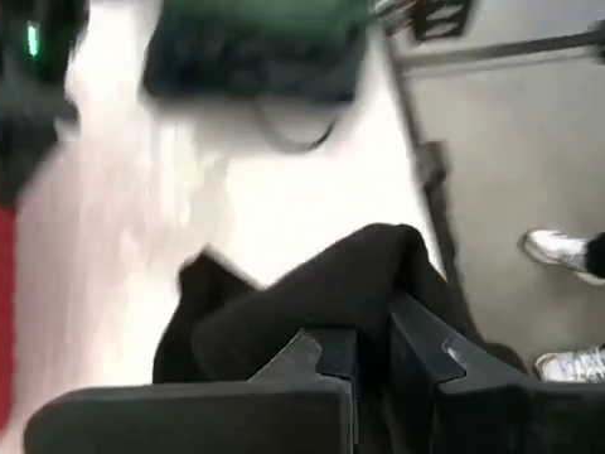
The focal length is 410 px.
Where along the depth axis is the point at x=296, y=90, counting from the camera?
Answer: 51.6 cm
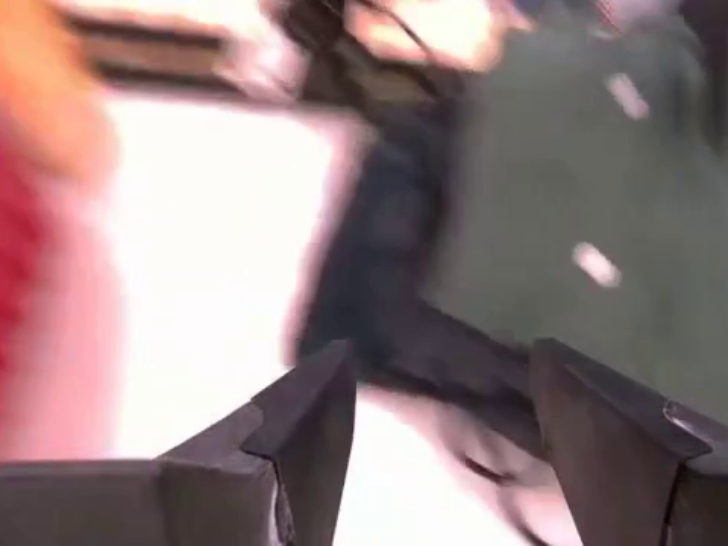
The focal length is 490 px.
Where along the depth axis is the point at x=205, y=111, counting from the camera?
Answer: 46.4 cm
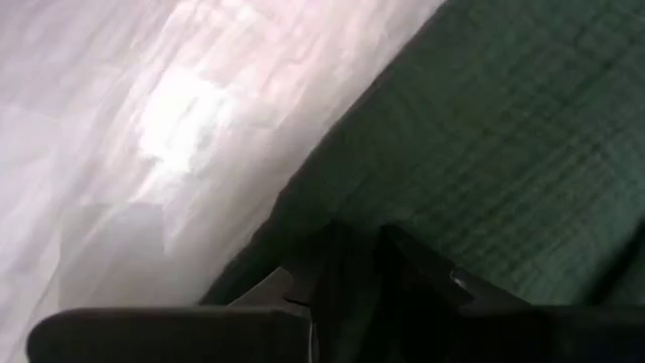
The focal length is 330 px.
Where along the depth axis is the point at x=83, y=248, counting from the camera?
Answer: 8.6 cm
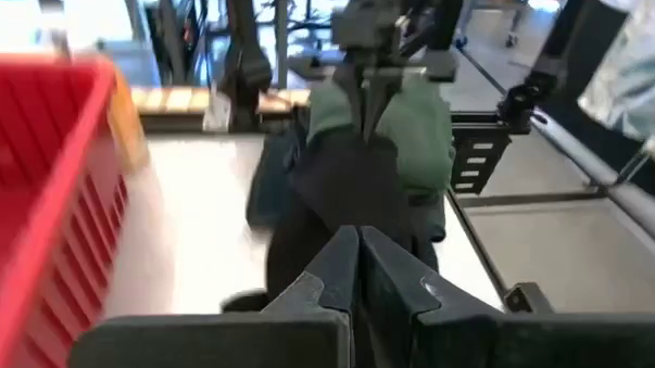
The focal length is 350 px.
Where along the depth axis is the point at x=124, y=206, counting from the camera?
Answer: 53.3 cm
